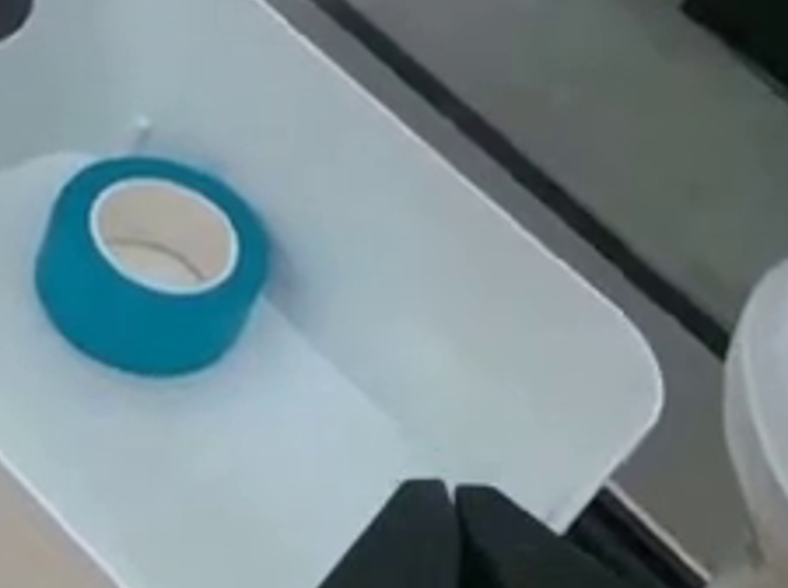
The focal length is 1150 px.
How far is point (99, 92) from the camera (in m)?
0.342
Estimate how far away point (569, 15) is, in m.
2.410
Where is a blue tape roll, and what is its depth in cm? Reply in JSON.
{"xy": [159, 330], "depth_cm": 30.6}
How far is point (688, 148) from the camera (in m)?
2.245
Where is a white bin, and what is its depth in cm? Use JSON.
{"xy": [152, 505], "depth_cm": 29.4}
